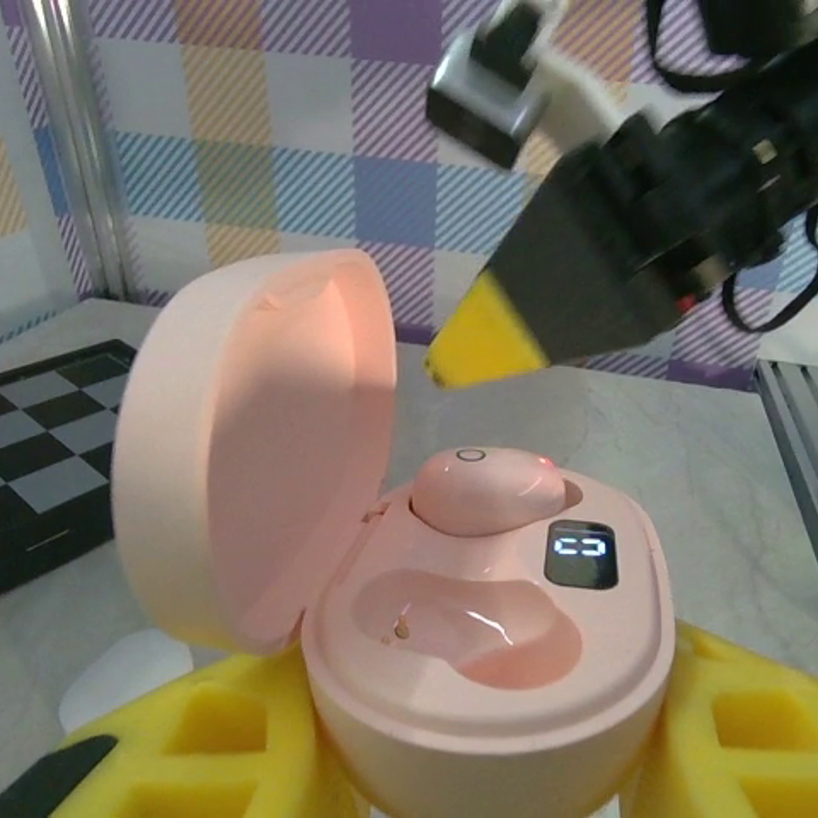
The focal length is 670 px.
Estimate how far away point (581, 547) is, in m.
0.080
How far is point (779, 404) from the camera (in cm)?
62.3
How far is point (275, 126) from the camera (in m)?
0.680
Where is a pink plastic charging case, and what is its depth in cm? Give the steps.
Pixel: (484, 689)
Endpoints: (148, 334), (624, 773)
Apparent size = √((624 − 148)² + (773 − 334)²) = 648 px
Real size ≈ 5.8 cm
Depth = focal length × real size / apparent size = 670 × 5.8 / 648 = 6.0 cm
